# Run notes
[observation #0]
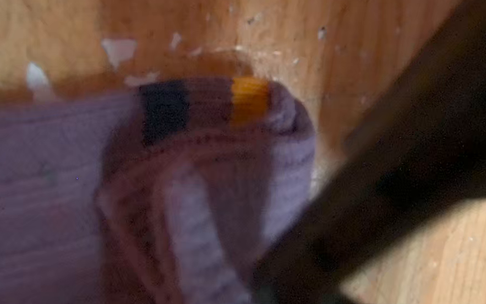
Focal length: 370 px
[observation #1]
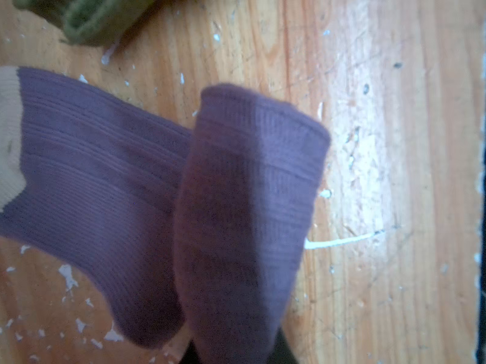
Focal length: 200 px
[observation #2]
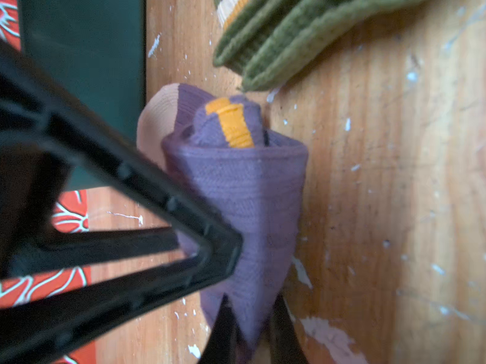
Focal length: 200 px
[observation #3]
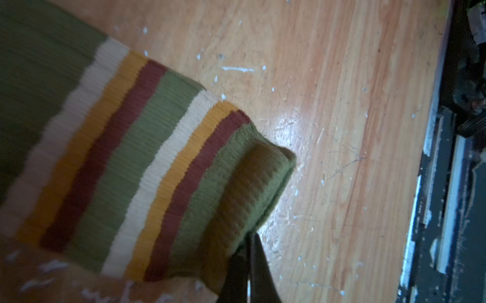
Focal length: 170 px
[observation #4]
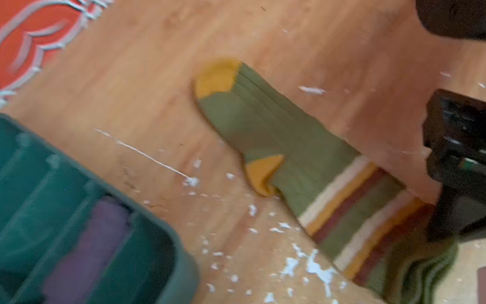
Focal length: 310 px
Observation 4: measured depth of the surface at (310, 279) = 28.2 cm
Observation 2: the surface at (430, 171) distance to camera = 6.0 cm
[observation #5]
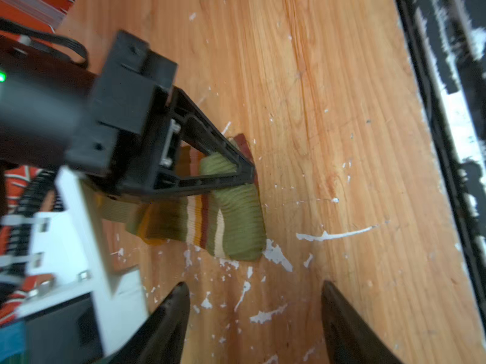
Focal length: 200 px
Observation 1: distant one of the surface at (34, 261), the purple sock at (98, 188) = the surface at (34, 261)
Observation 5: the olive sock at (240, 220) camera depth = 15.5 cm
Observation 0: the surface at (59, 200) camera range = 8.1 cm
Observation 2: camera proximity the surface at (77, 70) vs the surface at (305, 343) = the surface at (305, 343)
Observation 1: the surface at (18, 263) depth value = 12.9 cm
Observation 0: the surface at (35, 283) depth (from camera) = 8.5 cm
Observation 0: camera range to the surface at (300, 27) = 8.8 cm
